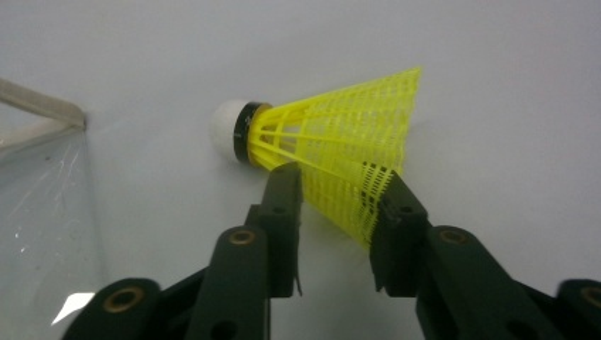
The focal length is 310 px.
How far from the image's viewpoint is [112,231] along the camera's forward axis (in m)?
0.127

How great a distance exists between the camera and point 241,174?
13.7 cm

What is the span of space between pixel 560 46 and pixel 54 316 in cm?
26.7

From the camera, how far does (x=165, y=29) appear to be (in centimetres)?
16.7

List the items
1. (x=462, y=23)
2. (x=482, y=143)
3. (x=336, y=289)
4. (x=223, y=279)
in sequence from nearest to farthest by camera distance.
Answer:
(x=223, y=279) < (x=336, y=289) < (x=482, y=143) < (x=462, y=23)

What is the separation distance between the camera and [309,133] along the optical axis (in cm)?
9.7

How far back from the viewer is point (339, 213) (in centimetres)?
9.5

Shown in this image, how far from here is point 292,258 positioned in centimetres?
7.4

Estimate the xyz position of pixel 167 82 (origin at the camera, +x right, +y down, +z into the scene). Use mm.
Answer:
(-67, -44, 154)

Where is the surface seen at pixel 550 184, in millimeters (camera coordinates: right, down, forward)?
(111, 7, 136)

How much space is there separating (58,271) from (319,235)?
105 millimetres

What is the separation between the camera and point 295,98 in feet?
0.496

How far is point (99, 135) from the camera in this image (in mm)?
143

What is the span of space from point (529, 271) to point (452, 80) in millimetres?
94

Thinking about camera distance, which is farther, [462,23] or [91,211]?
[462,23]

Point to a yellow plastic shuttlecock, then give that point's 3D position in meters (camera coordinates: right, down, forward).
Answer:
[340,133], at (0.012, -0.011, 0.095)

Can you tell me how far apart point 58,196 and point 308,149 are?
0.114 m

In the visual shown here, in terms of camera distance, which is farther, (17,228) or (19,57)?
(19,57)
